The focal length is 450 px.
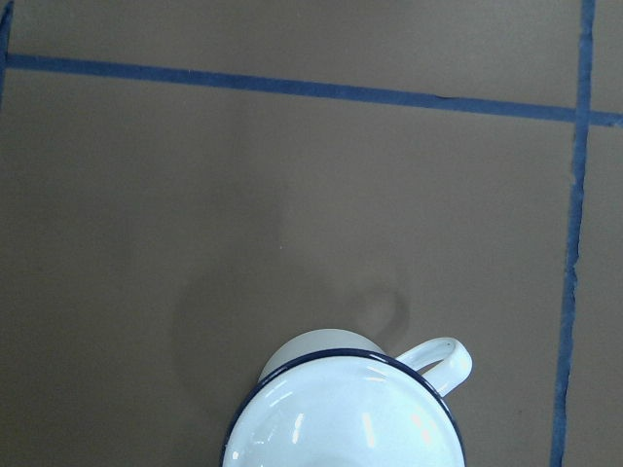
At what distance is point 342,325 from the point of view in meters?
0.296

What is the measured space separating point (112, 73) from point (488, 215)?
267 millimetres

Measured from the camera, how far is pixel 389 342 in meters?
0.296

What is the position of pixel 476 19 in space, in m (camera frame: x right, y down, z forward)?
(0.110, -0.145, 0.302)

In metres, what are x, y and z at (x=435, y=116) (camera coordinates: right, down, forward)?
(0.083, -0.080, 0.302)

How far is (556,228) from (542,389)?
0.108 metres

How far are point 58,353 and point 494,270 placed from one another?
0.961ft

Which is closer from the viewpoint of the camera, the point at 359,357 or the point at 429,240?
the point at 359,357

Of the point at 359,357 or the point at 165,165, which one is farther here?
the point at 165,165

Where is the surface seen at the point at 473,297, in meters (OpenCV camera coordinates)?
(0.107, 0.041, 0.299)

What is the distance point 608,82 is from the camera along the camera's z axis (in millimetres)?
303

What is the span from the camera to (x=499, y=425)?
299mm

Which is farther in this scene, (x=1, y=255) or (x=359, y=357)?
(x=1, y=255)

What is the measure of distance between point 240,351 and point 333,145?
0.487 feet

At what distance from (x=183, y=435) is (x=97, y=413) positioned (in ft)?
0.190

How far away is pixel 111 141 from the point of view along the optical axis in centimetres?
30.1

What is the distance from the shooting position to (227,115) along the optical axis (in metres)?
0.300

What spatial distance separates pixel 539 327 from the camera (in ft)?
0.986

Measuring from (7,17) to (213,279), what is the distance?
219 millimetres

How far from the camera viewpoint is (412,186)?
0.983 feet

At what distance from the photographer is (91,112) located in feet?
0.988
